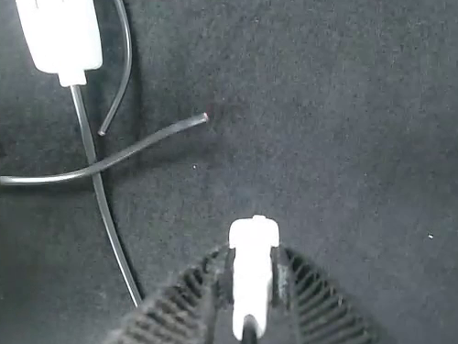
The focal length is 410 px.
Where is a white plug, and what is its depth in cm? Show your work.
Position in the image: (58, 15)
Endpoints: (26, 40), (97, 25)
Size in the image = sqrt((97 - 26)^2 + (40 - 25)^2) = 73 px
Actual size ≈ 3.3 cm
Depth = focal length * actual size / size in the image = 410 * 3.3 / 73 = 18.5 cm
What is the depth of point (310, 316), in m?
0.096
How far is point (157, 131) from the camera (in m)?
0.222
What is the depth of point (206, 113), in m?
0.222
